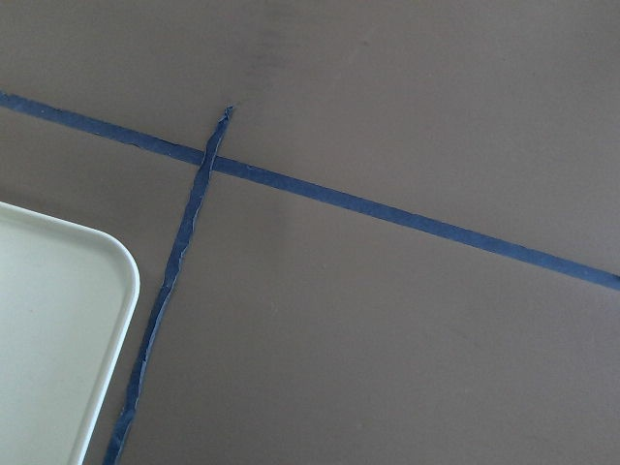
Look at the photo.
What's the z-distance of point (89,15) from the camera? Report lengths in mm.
Close to 297 mm.
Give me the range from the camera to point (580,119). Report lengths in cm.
The camera is 32.0 cm from point (580,119).
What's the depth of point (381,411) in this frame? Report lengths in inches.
That's 11.3 in.
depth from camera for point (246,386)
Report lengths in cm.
28.2 cm, roughly.
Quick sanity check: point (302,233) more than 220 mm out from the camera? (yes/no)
Yes.
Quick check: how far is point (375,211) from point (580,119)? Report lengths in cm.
~16.4 cm
